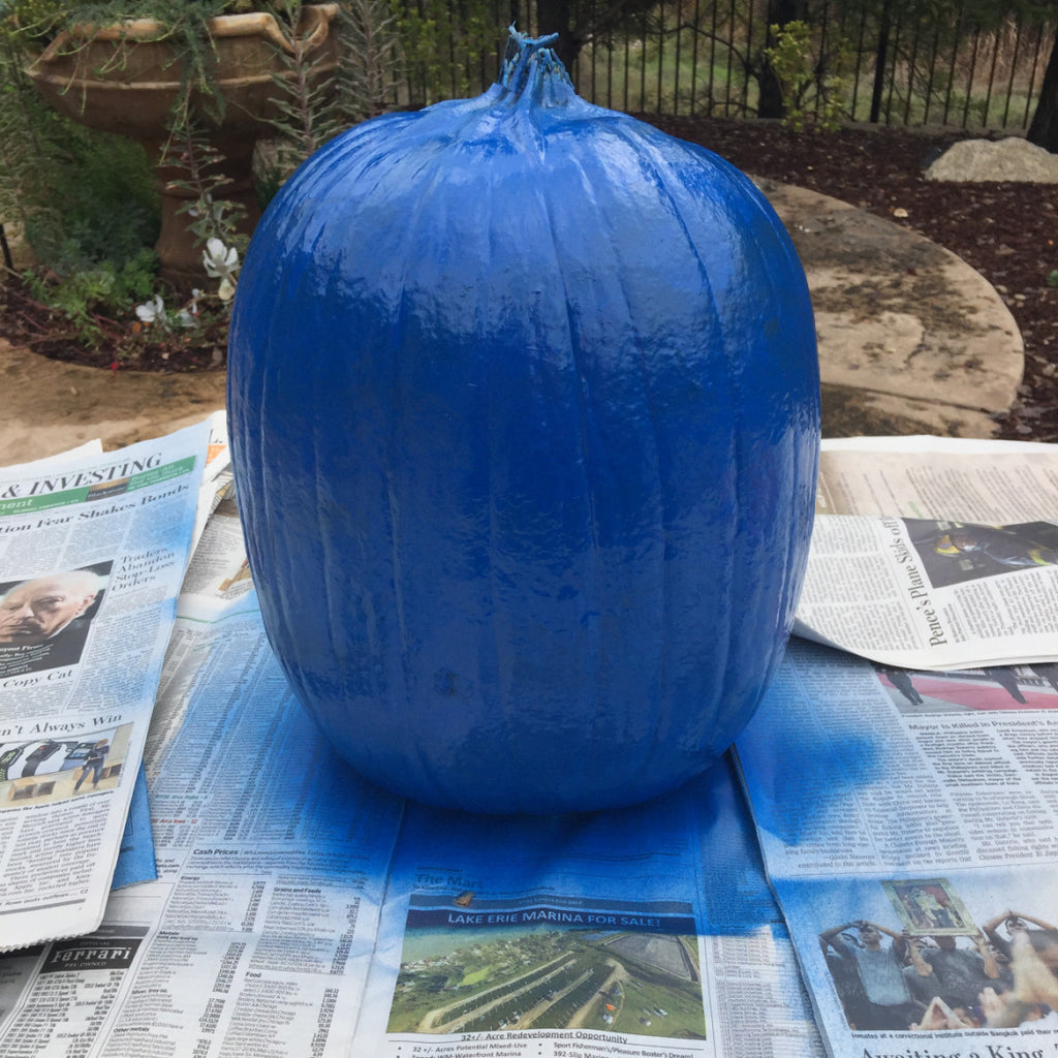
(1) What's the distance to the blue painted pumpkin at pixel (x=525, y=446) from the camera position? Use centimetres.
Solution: Around 59.8 centimetres.
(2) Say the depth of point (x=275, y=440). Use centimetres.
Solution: Around 63.3 centimetres.
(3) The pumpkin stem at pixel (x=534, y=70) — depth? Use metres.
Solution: Around 0.643 metres.
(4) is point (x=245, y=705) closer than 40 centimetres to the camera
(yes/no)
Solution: No.
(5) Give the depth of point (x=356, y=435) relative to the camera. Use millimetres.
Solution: Around 611 millimetres.
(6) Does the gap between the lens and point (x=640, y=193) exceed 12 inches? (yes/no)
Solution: Yes.
